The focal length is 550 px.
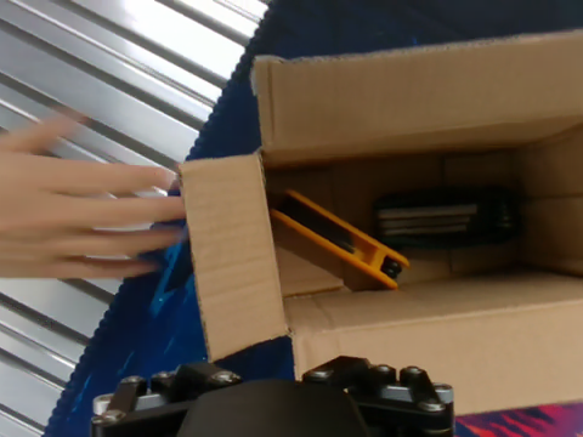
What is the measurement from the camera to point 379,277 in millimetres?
431

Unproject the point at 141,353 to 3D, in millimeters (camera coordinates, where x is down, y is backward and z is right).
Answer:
(110, -444, -122)

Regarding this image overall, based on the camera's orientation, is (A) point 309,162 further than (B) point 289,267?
No

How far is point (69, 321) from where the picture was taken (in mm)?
442

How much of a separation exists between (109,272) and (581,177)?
1.047 ft

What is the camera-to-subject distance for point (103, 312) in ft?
1.456

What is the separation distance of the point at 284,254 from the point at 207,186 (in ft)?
0.602

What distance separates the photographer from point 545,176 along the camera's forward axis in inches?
15.80

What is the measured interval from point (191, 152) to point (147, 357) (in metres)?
0.172

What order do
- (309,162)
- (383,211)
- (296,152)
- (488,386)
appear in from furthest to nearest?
(383,211) > (309,162) > (296,152) > (488,386)

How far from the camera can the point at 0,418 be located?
43.7cm

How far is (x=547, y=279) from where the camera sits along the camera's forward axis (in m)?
0.384

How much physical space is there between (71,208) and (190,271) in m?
0.134

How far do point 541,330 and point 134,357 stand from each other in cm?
30.3

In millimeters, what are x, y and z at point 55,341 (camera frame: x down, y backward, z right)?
(100, -441, -192)

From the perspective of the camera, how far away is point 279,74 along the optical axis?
0.885 ft

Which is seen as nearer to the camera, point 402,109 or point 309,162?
point 402,109

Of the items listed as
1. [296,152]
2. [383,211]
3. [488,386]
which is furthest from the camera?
[383,211]

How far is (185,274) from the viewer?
0.448m

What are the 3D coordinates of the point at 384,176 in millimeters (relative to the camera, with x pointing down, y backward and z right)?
(-34, -453, 76)

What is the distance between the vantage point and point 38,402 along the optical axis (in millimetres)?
438

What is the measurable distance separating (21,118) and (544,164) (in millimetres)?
408

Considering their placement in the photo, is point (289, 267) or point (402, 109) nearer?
point (402, 109)
